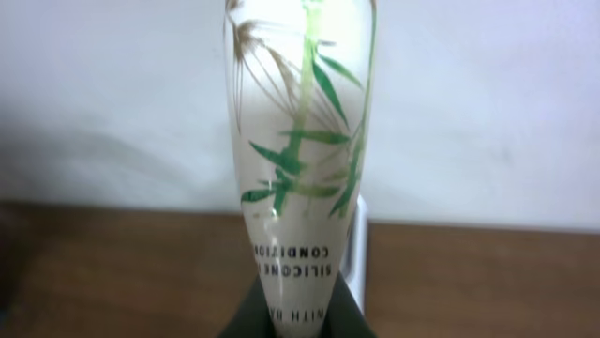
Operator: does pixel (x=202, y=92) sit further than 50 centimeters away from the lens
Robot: no
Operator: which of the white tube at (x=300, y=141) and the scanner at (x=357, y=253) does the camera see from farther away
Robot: the scanner
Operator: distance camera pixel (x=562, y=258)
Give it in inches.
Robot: 11.5 inches
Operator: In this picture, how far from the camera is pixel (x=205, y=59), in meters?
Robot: 0.289 meters
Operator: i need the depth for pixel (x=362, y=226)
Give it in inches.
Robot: 11.1 inches
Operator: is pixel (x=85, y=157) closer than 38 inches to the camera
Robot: yes
